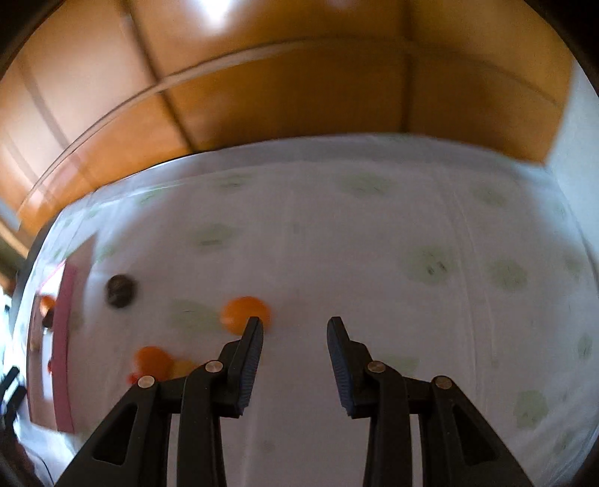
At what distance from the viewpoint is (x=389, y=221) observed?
0.225 m

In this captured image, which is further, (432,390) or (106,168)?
(106,168)

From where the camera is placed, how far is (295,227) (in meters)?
0.239

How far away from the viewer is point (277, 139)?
34.2cm

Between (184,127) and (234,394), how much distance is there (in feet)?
1.418

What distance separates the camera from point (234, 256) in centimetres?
23.4

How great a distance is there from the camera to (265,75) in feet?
0.836

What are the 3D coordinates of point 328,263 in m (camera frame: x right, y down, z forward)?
(0.031, 0.002, 0.212)

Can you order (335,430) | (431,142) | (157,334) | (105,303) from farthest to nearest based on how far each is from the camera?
(431,142) > (105,303) > (157,334) > (335,430)

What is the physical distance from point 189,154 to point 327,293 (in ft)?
1.231

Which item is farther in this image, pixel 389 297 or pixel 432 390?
pixel 389 297

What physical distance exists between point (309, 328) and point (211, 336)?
90mm

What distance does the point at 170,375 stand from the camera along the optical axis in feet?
0.525

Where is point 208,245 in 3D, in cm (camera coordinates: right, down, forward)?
(-9.8, -1.8, 24.8)

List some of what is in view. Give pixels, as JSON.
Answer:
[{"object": "lone orange fruit", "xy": [243, 313]}]

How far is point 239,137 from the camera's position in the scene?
35.3 centimetres

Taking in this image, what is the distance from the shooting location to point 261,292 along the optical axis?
0.209 meters

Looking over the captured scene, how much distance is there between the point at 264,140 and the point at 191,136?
14.3 centimetres
